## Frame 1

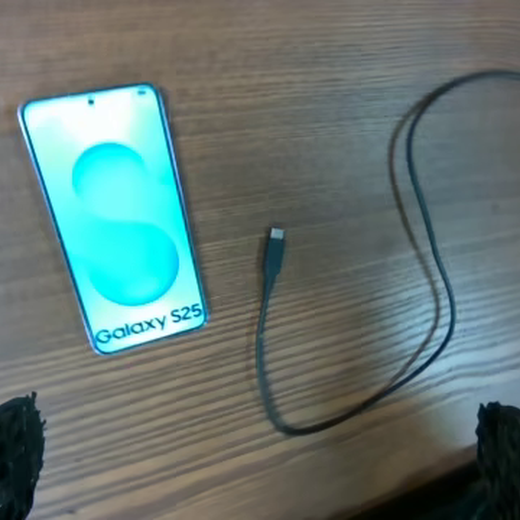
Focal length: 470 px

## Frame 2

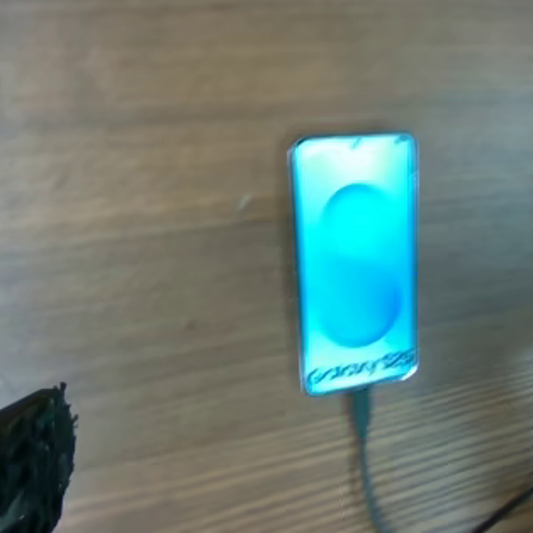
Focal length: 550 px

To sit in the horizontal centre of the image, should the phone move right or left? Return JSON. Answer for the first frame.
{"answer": "right"}

